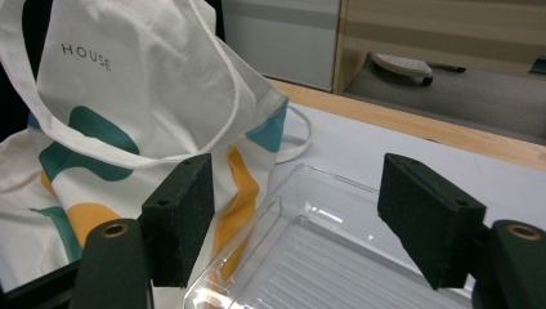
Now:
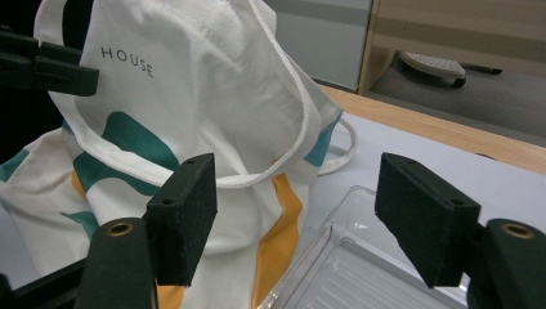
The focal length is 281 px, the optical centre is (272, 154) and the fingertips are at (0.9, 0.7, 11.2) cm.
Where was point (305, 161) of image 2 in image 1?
[261, 147]
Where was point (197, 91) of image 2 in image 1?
[147, 78]
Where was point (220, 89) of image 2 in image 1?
[169, 77]
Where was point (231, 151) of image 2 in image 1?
[183, 133]
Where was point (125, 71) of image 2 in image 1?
[85, 66]
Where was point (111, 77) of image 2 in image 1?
[72, 72]
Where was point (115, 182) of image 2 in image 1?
[80, 170]
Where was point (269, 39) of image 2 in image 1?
[205, 30]
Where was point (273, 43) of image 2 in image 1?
[208, 33]
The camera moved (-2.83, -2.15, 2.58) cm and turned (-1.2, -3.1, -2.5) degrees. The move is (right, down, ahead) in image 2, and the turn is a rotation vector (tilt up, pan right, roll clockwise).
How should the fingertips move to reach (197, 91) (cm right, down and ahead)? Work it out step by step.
In image 1: (147, 78)
Lens distortion: small
Without the rotation = (147, 78) rotated by (1.2, 3.1, 2.5) degrees = (168, 68)
Parallax in x = 168 - 197 = -29 px
Pixels from centre = 168 - 272 = -104 px
Depth = (focal length · move right - pixels from centre · move ahead) / parallax = (281 · (-2.83) - (-104) · 2.58) / (-29) = (-795.23 - (-268.32)) / (-29) = -526.91 / (-29) = 18.2 cm
Right of the camera = (x - centre x) · depth / focal length = (197 - 272) · 18.2 / 281 = -4.9 cm
Down from the camera = (y - centre y) · depth / focal length = (91 - 154) · 18.2 / 281 = -4.1 cm
Offset = (right, down, depth) - fingertips = (-4.9, -4.1, 18.2) - (0.9, 0.7, 11.2) = (-5.8, -4.8, 7.0) cm
Between the fingers? no
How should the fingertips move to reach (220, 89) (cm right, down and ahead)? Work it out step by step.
In image 1: (169, 77)
Lens distortion: small
Without the rotation = (169, 77) rotated by (1.2, 3.1, 2.5) degrees = (189, 68)
Parallax in x = 189 - 220 = -31 px
Pixels from centre = 189 - 272 = -83 px
Depth = (focal length · move right - pixels from centre · move ahead) / parallax = (281 · (-2.83) - (-83) · 2.58) / (-31) = (-795.23 - (-214.14)) / (-31) = -581.09 / (-31) = 18.7 cm
Right of the camera = (x - centre x) · depth / focal length = (220 - 272) · 18.7 / 281 = -3.5 cm
Down from the camera = (y - centre y) · depth / focal length = (89 - 154) · 18.7 / 281 = -4.3 cm
Offset = (right, down, depth) - fingertips = (-3.5, -4.3, 18.7) - (0.9, 0.7, 11.2) = (-4.4, -5.0, 7.5) cm
Between the fingers? no
